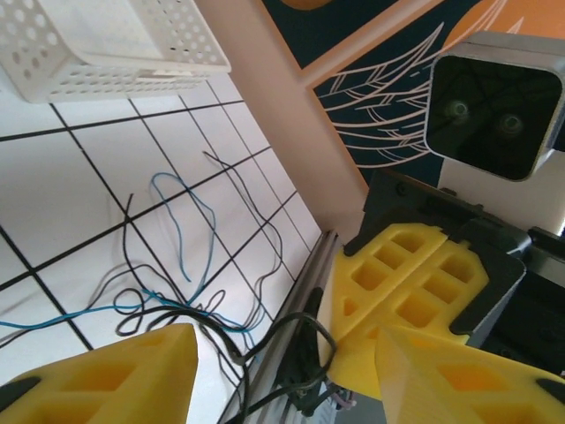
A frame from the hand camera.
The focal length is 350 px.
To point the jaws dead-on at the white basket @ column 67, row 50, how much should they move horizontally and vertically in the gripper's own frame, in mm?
Go 160 millimetres to the left and 67 millimetres up.

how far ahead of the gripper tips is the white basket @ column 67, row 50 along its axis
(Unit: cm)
Something like 21.2 centimetres.

